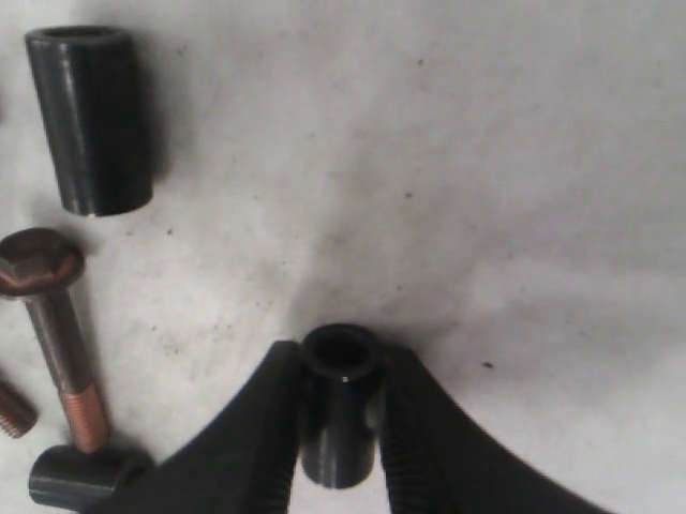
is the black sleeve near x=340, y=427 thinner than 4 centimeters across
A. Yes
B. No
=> A
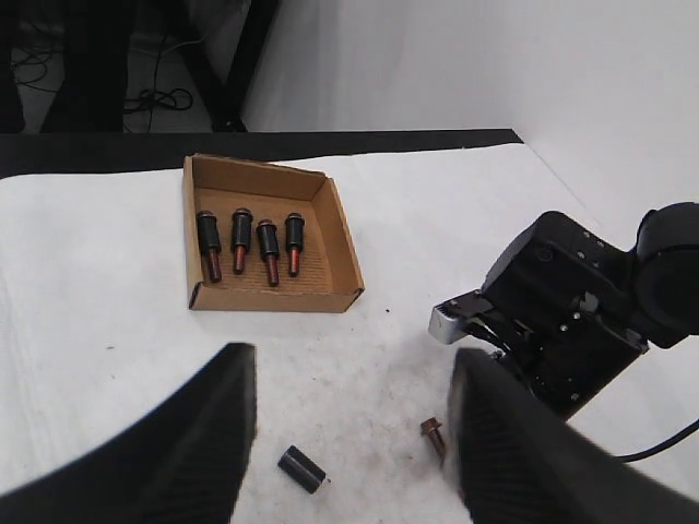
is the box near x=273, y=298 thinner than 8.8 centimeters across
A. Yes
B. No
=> B
